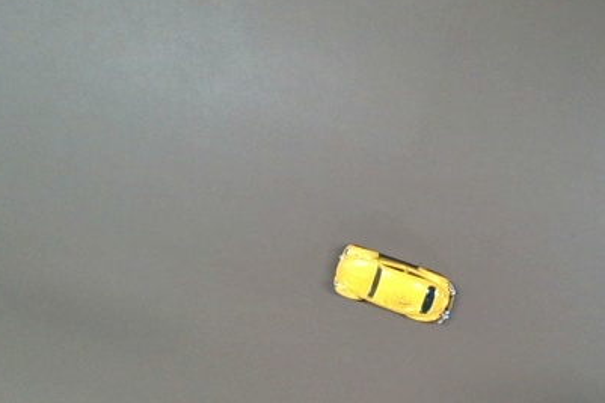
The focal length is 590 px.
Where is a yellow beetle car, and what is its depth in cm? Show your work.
Pixel: (388, 283)
Endpoints: (336, 266), (451, 304)
Span in pixels = √((451 − 336)² + (304 − 266)²) = 121 px
Physical span ≈ 10.9 cm
Depth = focal length × physical span ÷ span in pixels = 590 × 10.9 ÷ 121 = 53.1 cm
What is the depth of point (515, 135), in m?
0.529
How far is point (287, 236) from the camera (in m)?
0.554
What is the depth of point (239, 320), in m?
0.566
